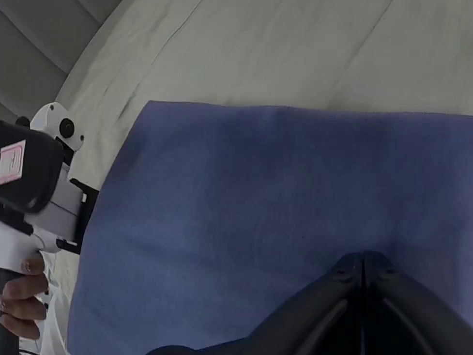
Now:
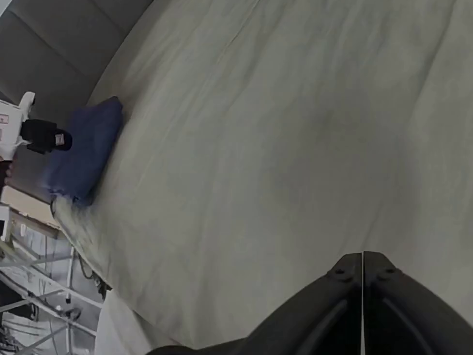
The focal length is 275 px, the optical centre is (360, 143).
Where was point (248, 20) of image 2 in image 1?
[195, 9]
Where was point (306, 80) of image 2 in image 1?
[226, 72]
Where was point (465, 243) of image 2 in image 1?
hidden
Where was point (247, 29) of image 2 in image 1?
[192, 19]
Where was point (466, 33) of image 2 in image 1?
[409, 17]
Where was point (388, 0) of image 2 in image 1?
out of view
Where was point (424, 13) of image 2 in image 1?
out of view
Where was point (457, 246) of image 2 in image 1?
hidden
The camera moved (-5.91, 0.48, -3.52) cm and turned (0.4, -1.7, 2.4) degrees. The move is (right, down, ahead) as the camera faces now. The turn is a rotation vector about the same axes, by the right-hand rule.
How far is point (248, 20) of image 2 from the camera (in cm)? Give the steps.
In image 1: (195, 9)
Lens distortion: too large to triangulate
Depth ≈ 33.0 cm
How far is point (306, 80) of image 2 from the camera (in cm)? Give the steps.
In image 1: (226, 72)
Lens distortion: too large to triangulate
Depth ≈ 25.2 cm
